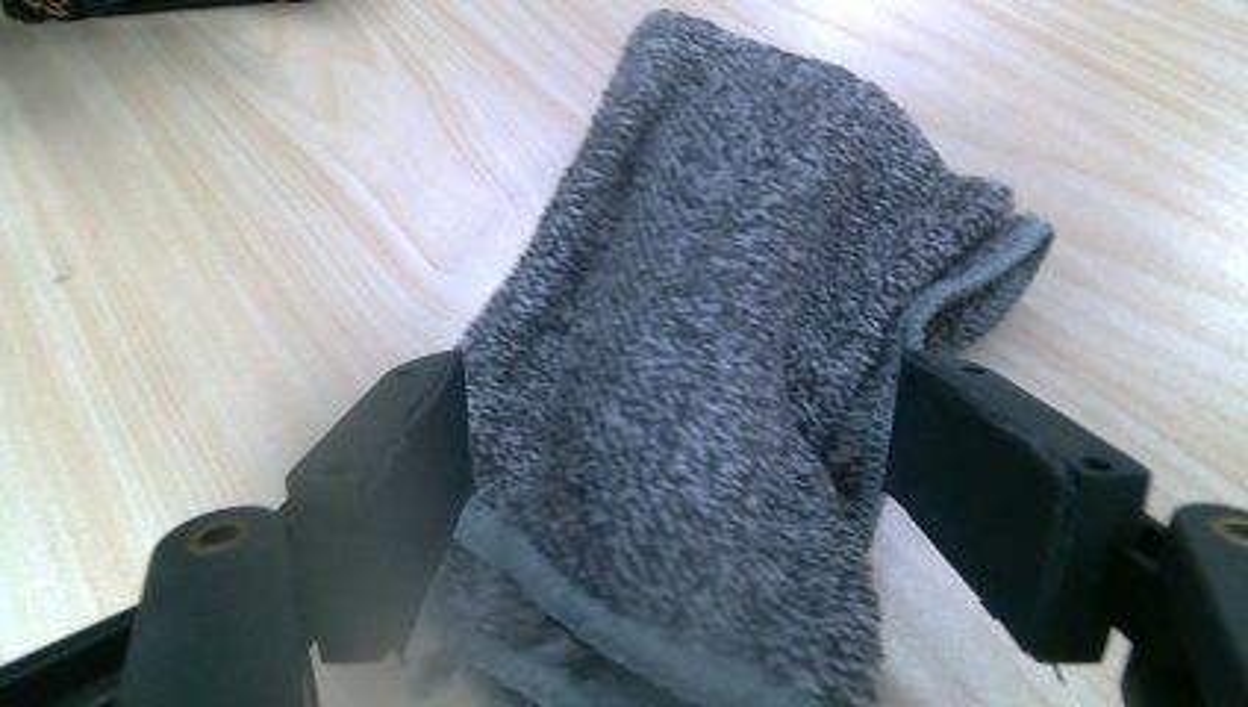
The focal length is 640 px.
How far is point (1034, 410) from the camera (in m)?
0.075
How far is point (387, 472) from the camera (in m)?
0.069
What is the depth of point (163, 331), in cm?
16.9
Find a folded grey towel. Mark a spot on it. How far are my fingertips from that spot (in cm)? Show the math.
Where the fingertips would meet: pixel (674, 390), depth ~ 11.2 cm
Folded grey towel: pixel (737, 219), depth ~ 11.5 cm
Forward = object depth - fingertip depth = 11.5 - 11.2 = 0.3 cm
Right of the fingertips ~ 1.2 cm
Down from the fingertips ~ -3.0 cm
Distance = sqrt(forward**2 + right**2 + down**2) = sqrt(0.3**2 + 1.2**2 + (-3.0)**2) = 3.2 cm
